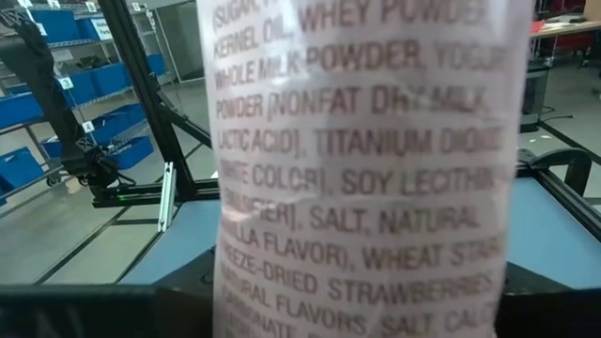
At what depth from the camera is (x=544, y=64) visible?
2524 mm

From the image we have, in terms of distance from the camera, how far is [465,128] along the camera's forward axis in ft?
0.156

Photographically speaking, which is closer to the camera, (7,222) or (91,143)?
(91,143)

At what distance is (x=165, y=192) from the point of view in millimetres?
667

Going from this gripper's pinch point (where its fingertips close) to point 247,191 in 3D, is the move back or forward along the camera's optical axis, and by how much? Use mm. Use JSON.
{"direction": "back", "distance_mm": 53}

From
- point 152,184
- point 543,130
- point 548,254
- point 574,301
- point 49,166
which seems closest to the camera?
point 574,301

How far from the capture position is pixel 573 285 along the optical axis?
0.356 meters

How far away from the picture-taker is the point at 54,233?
2.384 m

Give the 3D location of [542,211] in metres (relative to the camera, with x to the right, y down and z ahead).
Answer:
(0.379, 0.067, 0.473)

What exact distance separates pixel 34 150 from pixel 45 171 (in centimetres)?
27.1

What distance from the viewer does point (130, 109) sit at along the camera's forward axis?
386.9 cm

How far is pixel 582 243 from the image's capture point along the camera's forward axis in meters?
0.406

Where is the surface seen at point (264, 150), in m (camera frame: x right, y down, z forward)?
(-0.007, -0.003, 0.053)

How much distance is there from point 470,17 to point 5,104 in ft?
11.570

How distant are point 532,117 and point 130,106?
4.516m

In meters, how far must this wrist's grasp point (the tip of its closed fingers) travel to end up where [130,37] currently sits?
0.638

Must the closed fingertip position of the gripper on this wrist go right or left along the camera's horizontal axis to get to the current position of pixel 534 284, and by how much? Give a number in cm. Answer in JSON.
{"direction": "right", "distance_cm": 3.3}

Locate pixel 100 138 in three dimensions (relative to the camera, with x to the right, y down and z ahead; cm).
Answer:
(-220.9, -34.0, 327.8)

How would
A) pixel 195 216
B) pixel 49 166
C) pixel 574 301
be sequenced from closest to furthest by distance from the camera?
pixel 574 301 < pixel 195 216 < pixel 49 166

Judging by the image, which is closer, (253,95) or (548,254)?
(253,95)

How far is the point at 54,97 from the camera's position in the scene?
0.625 meters

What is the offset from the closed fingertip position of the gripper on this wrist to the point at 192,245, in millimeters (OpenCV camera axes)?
(-219, 125, 459)

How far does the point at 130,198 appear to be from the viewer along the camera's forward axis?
2.538ft

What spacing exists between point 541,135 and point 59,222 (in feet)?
13.349

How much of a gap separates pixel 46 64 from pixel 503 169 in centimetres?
78.1

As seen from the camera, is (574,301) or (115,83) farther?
(115,83)

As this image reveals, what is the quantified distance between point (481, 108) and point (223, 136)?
46mm
